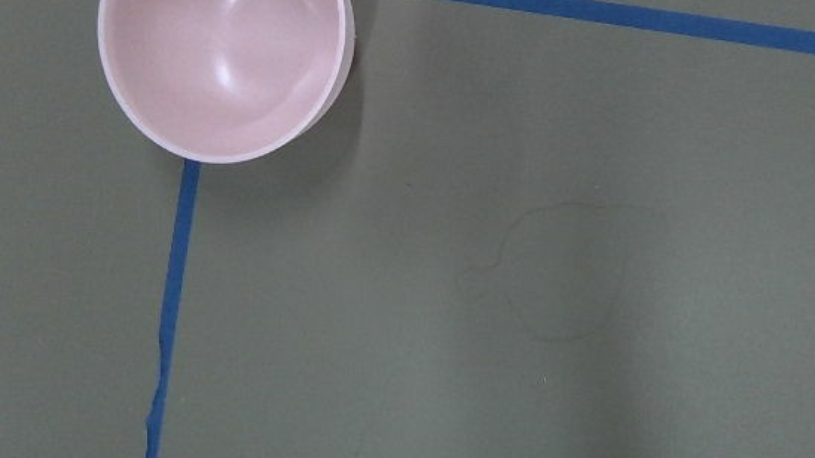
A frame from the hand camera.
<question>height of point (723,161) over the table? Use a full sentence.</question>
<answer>Point (723,161) is 0 millimeters above the table.</answer>
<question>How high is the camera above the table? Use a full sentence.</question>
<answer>The camera is 337 millimeters above the table.</answer>
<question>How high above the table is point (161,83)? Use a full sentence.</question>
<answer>Measured up from the table, point (161,83) is at 32 millimeters.</answer>
